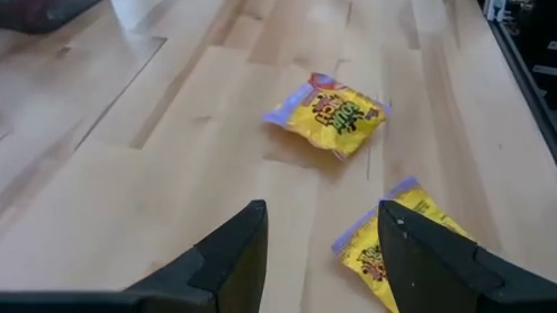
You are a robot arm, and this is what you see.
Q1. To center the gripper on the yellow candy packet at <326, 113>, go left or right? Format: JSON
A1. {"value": "right"}

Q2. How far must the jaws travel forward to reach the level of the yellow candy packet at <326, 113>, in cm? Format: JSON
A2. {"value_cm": 17.5}

